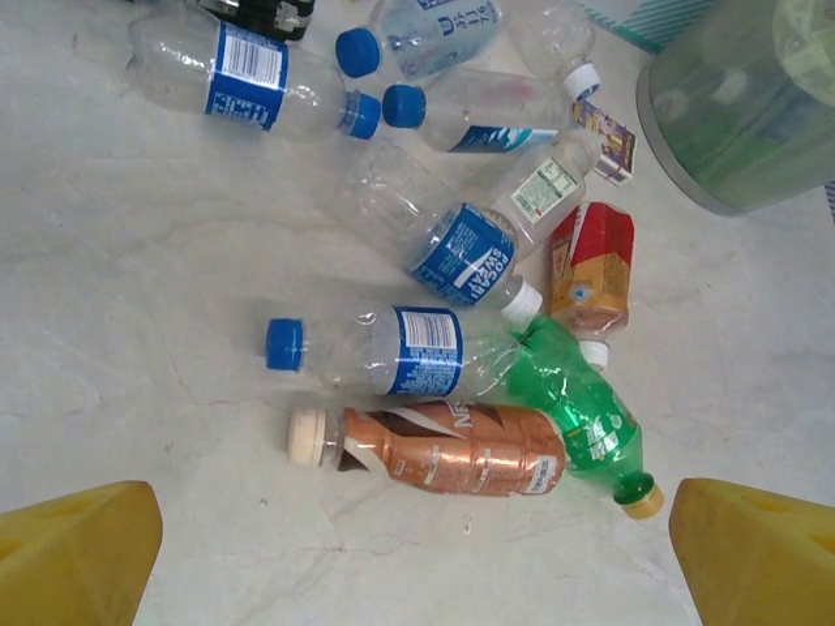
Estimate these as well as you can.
**If y increases upward from the bottom of the image, is the y of the blue-capped bottle near x=196, y=64 minus the y of the white cap near x=305, y=436 positive or negative?**
Positive.

**With x counting up from the image's left edge, would assigning the white cap near x=305, y=436's x to the brown bottle near x=439, y=446 by mistake give an x that is too large or too small?**
Too small.

**For someone behind the camera facing the same way, is the green bottle near x=552, y=378 on their left-hand side?**
No.

**Seen by the camera, which item is not farther right, the white cap near x=305, y=436 or the brown bottle near x=439, y=446?**
The white cap.

**If you spun the picture half a turn, which of the blue-capped bottle near x=196, y=64 or the green bottle near x=552, y=378 would sit lower in the frame?**
The blue-capped bottle.

**If the blue-capped bottle near x=196, y=64 tows the green bottle near x=552, y=378 behind it, which way is the pair heading in the image, left or right?**
Left.

